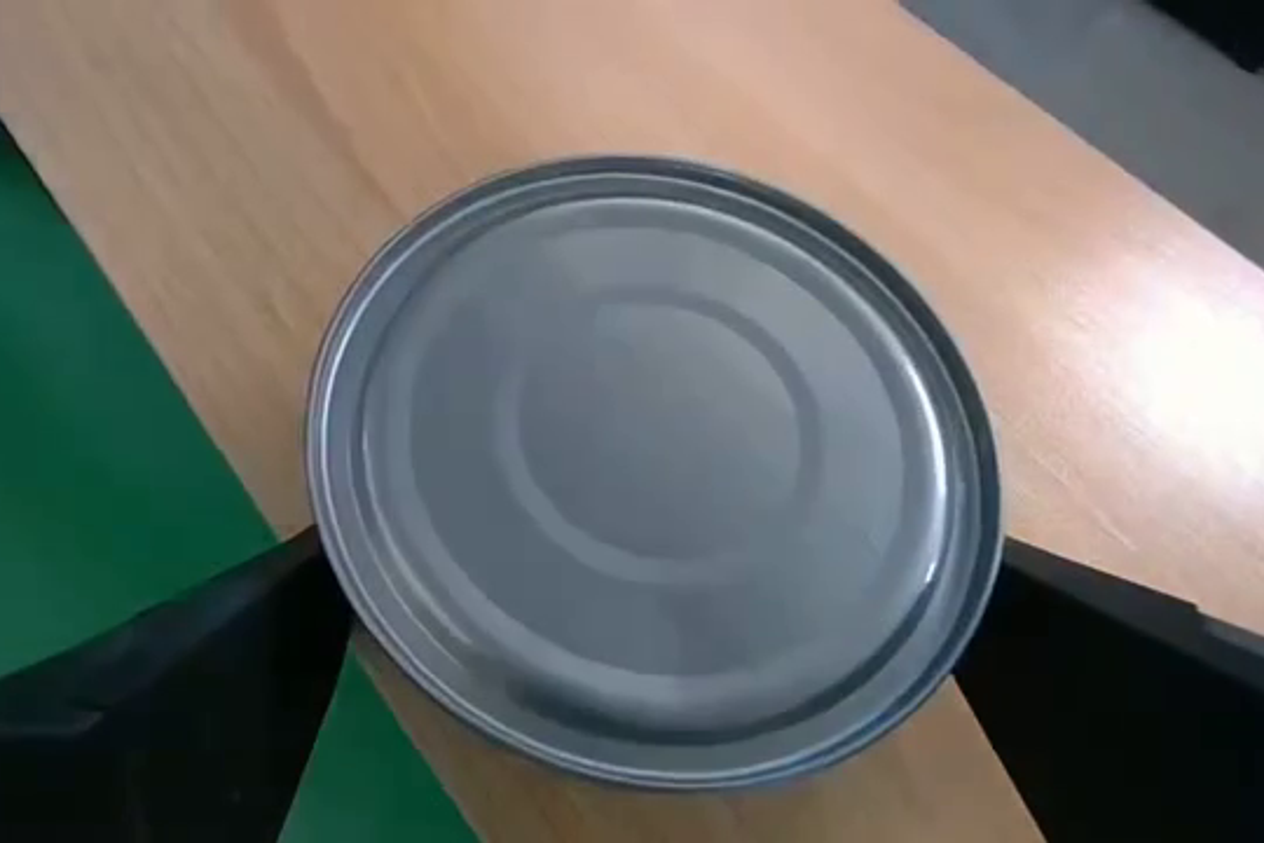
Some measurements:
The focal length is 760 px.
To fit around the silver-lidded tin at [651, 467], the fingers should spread 3.1 inches.
